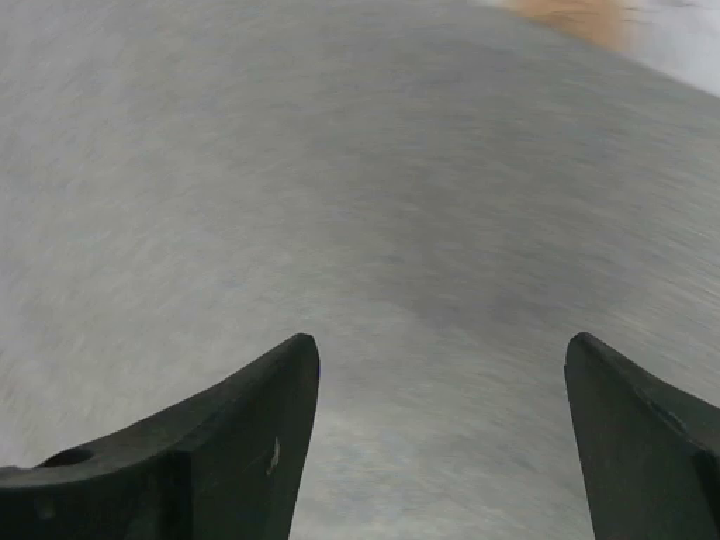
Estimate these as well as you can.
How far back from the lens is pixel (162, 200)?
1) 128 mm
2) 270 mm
2
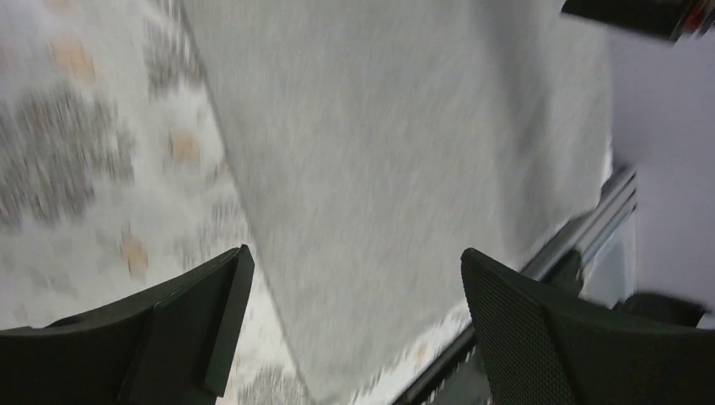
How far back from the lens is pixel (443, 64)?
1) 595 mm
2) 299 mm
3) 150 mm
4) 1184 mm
2
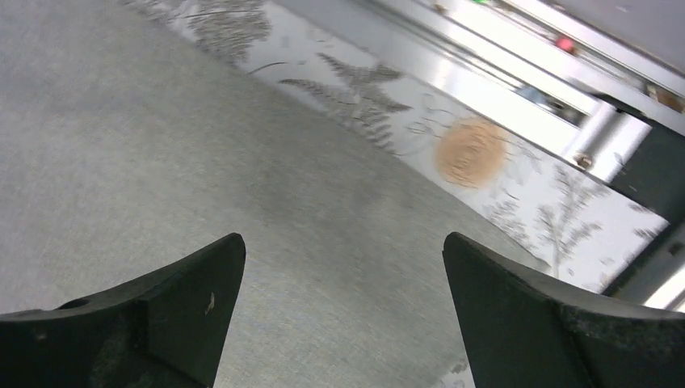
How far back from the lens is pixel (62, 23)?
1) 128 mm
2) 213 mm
2
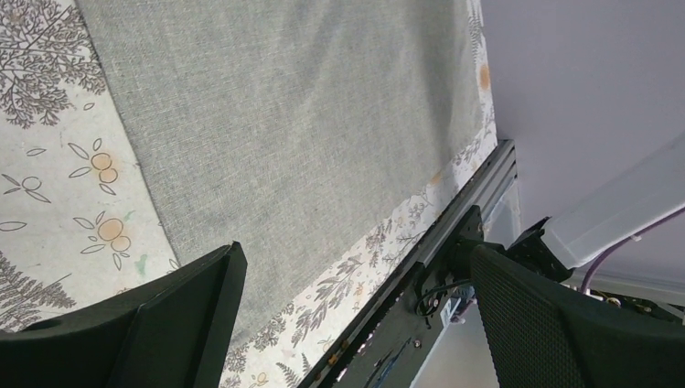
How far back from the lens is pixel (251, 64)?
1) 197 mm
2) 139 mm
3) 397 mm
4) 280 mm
4
